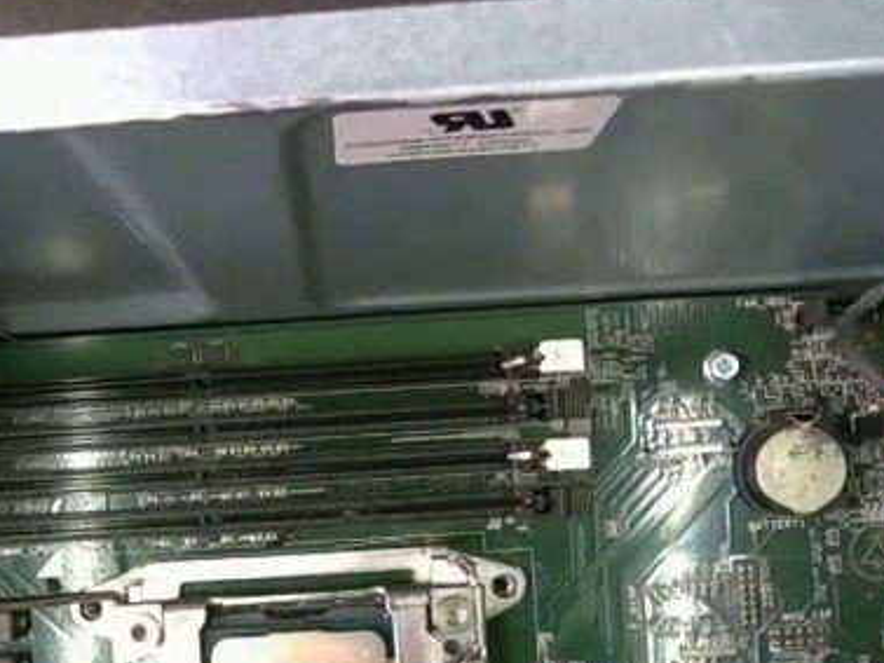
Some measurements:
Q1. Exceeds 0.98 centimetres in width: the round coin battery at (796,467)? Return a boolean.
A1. true

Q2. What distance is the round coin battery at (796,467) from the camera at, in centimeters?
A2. 20.3

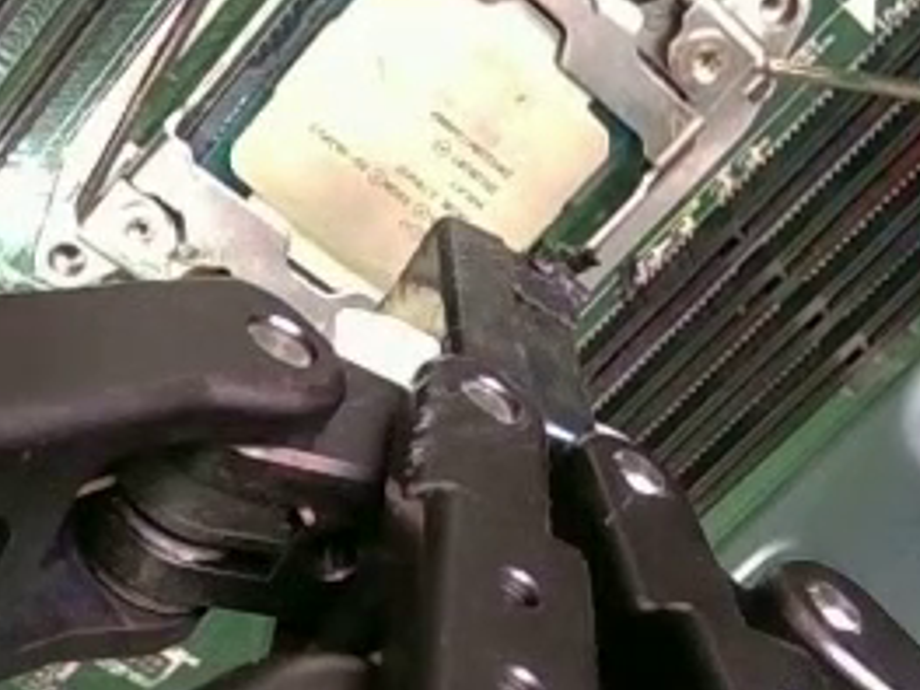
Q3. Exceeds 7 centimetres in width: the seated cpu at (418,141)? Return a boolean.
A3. false

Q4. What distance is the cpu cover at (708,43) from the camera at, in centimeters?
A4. 19.2

